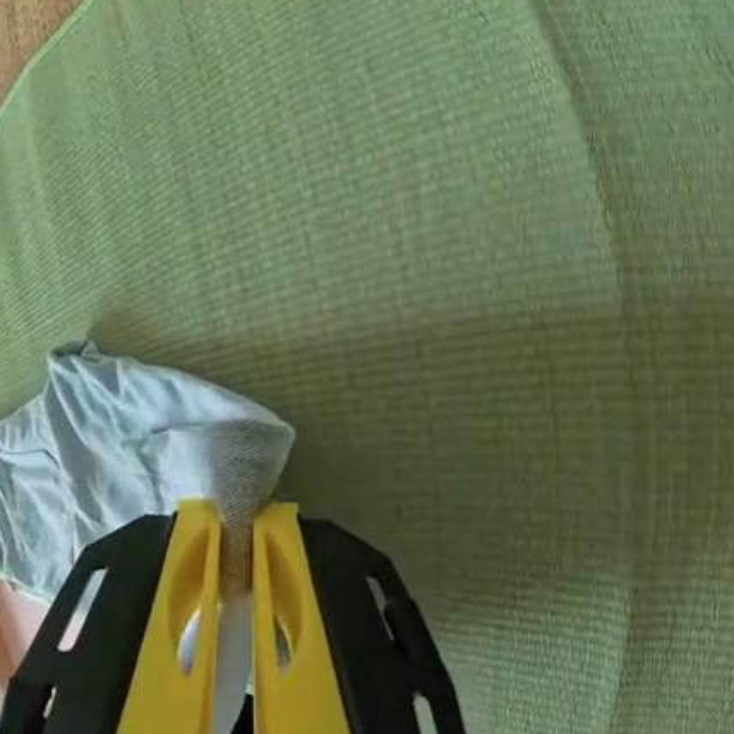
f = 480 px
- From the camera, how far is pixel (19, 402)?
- 20.2 inches
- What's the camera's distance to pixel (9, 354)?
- 20.2 inches
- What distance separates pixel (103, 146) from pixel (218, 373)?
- 9.5 inches
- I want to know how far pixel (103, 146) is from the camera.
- 15.0 inches
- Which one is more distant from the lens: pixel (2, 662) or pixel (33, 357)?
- pixel (2, 662)
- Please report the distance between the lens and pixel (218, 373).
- 13.7 inches
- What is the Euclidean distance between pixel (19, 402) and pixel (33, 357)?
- 3.2 inches
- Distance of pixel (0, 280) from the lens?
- 20.0 inches
